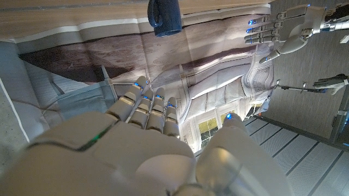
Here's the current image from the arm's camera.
[request] What depth would a depth sensor at the camera report for the spot at (241, 29), in centimetres? Tell me briefly.
[reply] I'd estimate 72.6 cm.
[request] What is the distance between the camera and the cup seen at (165, 15), in centimetres? Tell me briefly.
[reply] Around 31.6 cm.
[request] whether the spot at (196, 30) is farther from the viewer than the spot at (256, 47)
True or false?
[reply] False
[request] From this vantage point, how far off is the spot at (147, 48), in centimetres? Tell me briefly.
[reply] Depth: 58.5 cm.
[request] Guess how far the spot at (280, 120) is from the lens. Give it in centimetres. Tell me briefly.
[reply] 200.2 cm, roughly.
[request] Find the distance between the spot at (155, 72) and the camera. Give it in centimetres. Tell me briefly.
[reply] The spot at (155, 72) sits about 62.9 cm away.
[request] Could you check if the spot at (55, 119) is closer to the camera than 100 cm? True or false?
[reply] True
